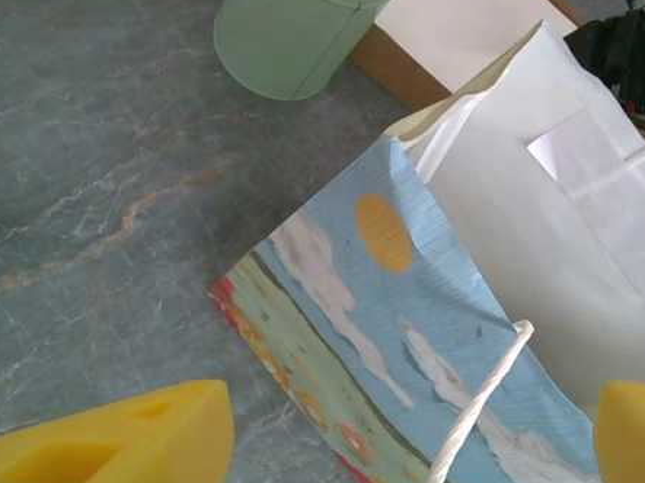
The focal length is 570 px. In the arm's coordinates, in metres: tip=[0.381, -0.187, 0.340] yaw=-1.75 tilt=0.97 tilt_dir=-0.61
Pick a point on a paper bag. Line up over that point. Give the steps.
Paper bag: pixel (529, 281)
Spot straight below the gripper: (145, 425)
Error right in the image ≈ 0.178 m
Error up in the image ≈ 0.079 m
Image right, in the arm's axes = (cos(yaw), sin(yaw)) = (cos(-1.75), sin(-1.75)) = (-0.178, -0.984)
Image up, in the arm's axes = (-sin(yaw), cos(yaw)) = (0.984, -0.178)
Move = error right × image right + error up × image up = 0.178 × (-0.178, -0.984) + 0.079 × (0.984, -0.178) = (0.046, -0.189) m
New position = tip + move = (0.381, -0.187) + (0.046, -0.189) = (0.427, -0.376) m
Distance to move = √(0.046² + (-0.189)²) = 0.195 m
Lined up already (within 0.02 m)? 0.195 ≥ 0.02, so no
